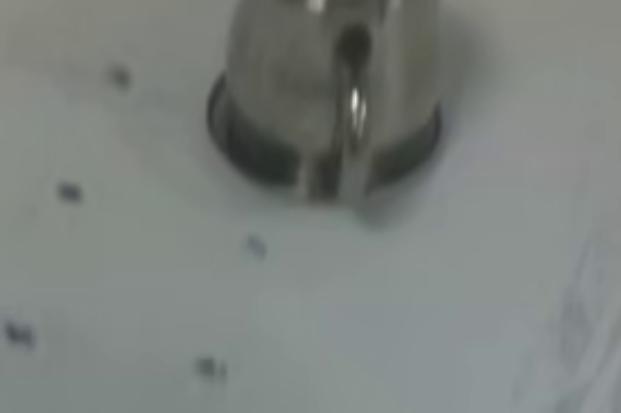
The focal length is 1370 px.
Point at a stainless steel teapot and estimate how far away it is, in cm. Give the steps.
Location: (324, 102)
Edge pixels: (239, 9), (436, 47)
Size in pixels = sqrt((436 - 239)^2 + (47 - 9)^2) = 201 px
True size: about 7.2 cm
Depth = focal length * true size / size in pixels = 1370 * 7.2 / 201 = 49.1 cm
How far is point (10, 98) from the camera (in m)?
0.569
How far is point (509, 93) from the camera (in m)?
0.571
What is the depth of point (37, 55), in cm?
58.5
